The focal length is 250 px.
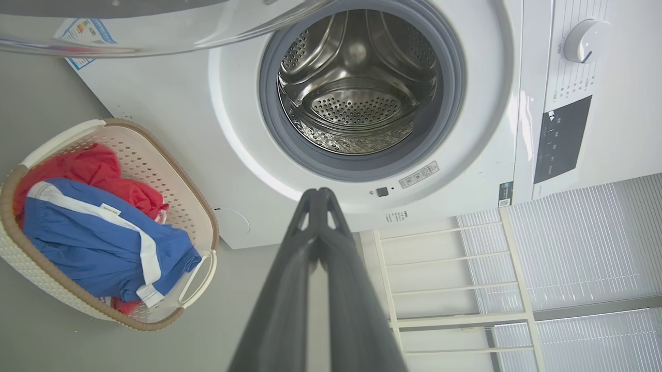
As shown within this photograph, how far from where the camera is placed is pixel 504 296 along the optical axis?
1.682 m

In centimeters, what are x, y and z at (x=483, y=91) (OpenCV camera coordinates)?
(24.9, -14.2, 40.2)

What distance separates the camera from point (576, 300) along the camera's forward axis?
4.975 feet

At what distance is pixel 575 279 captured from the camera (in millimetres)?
1536

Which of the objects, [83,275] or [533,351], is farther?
[533,351]

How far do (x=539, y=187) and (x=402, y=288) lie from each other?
1.662m

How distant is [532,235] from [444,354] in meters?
1.025

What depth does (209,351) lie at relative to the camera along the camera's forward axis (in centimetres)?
60.8

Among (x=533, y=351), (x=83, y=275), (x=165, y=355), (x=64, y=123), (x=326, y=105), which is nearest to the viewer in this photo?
(x=83, y=275)

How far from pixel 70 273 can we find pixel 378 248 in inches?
76.08

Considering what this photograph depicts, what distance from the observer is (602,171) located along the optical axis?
0.485 metres

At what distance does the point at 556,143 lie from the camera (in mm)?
440

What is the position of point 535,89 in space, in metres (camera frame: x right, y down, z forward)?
(0.326, -0.141, 0.387)

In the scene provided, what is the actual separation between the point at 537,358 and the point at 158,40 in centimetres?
240.9

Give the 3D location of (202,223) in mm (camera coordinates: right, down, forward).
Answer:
(-258, 91, 516)

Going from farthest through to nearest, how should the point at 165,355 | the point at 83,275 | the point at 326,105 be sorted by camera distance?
1. the point at 326,105
2. the point at 165,355
3. the point at 83,275

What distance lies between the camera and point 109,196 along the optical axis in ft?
1.214

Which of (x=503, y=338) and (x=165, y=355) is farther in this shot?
(x=503, y=338)

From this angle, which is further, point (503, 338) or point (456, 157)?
point (503, 338)

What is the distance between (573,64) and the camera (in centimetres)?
36.8

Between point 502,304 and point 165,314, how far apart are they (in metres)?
2.041

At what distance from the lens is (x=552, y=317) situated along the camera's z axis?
1.548m

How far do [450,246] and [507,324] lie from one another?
1.986ft
